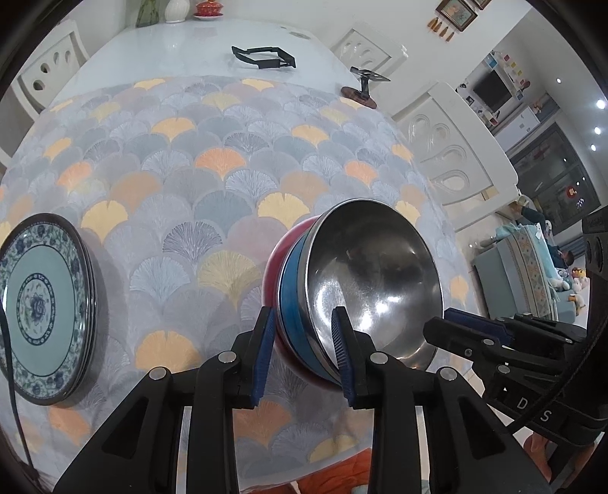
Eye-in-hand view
Who's farther from the camera here, pixel (351,299) or pixel (436,388)? Answer: Pixel (351,299).
Looking at this photo, what's the depth of pixel (293,410)? Answer: 17.1 cm.
Ranking pixel (364,173) and pixel (374,398) by distance from the camera, which comes out farther? Answer: Pixel (364,173).
Which of the two, pixel (194,209) or pixel (259,346), is further from the camera? Answer: Pixel (194,209).
